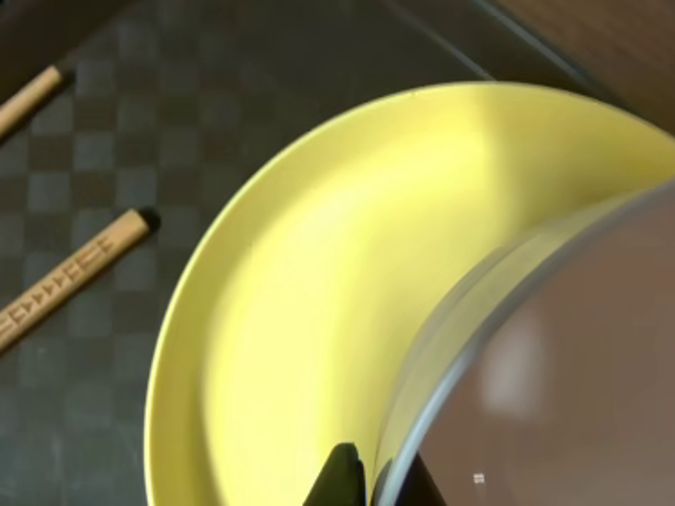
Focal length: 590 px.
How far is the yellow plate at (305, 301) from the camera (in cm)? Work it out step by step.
Physical span: about 15.4 cm
Opposite edges: (146, 489), (556, 90)
Span in pixels = sqrt((556 - 146)^2 + (489 - 90)^2) = 572 px
Distance = focal length * physical span / span in pixels = 590 * 15.4 / 572 = 15.9 cm
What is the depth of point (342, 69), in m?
0.19
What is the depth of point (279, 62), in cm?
19.0
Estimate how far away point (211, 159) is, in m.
0.18
